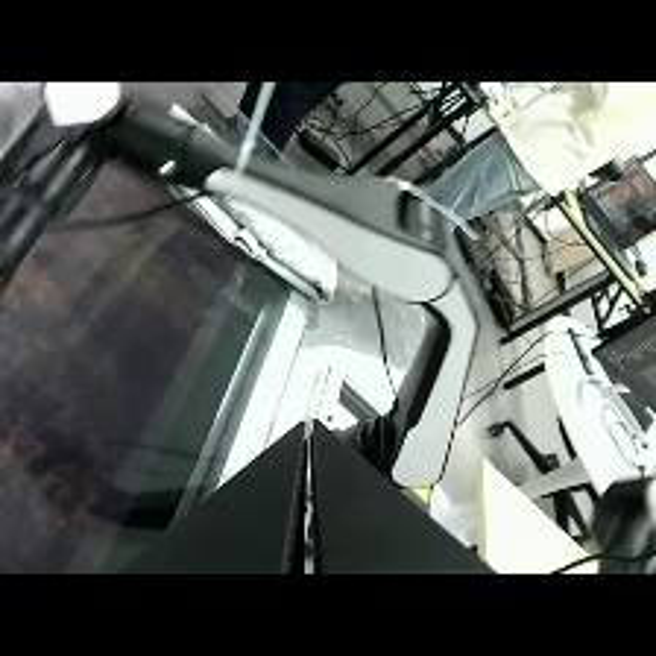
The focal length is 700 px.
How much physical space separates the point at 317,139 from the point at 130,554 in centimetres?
242.8

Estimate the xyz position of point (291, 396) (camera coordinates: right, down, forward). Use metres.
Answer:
(-0.017, 0.072, 0.873)

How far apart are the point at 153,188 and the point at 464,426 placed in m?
2.138

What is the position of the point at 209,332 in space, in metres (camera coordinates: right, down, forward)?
(-0.112, -0.008, 0.818)

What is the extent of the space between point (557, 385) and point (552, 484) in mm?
482

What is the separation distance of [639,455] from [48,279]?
5.253ft

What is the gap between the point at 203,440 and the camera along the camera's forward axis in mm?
734

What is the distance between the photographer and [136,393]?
69.6 centimetres

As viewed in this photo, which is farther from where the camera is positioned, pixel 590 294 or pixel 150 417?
pixel 590 294

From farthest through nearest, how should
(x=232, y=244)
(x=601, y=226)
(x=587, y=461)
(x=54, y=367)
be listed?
(x=601, y=226), (x=587, y=461), (x=232, y=244), (x=54, y=367)

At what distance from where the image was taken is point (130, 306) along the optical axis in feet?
2.441

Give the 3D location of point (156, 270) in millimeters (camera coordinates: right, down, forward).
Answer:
(-169, -78, 800)

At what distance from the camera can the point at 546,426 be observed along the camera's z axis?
3.388 m

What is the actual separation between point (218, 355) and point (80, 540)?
0.287 metres

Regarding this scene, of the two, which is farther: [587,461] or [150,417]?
[587,461]

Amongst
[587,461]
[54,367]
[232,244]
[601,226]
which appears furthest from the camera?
[601,226]

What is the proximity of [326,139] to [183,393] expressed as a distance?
2278 mm

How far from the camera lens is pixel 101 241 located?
0.755 metres

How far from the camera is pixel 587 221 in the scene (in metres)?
2.726

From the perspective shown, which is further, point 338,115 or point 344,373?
point 338,115

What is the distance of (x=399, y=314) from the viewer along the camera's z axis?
1201 millimetres

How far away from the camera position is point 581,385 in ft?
5.709

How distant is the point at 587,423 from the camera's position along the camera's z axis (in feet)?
5.338
